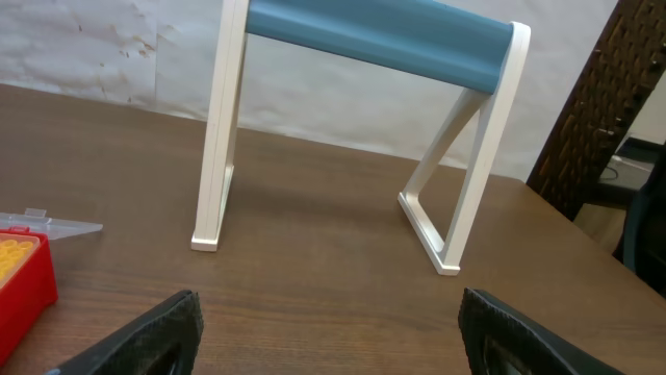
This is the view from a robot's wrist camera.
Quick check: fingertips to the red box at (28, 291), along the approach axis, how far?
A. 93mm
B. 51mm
A
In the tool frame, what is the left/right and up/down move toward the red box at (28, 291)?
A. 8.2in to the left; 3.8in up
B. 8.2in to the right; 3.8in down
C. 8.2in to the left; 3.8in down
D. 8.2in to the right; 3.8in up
C
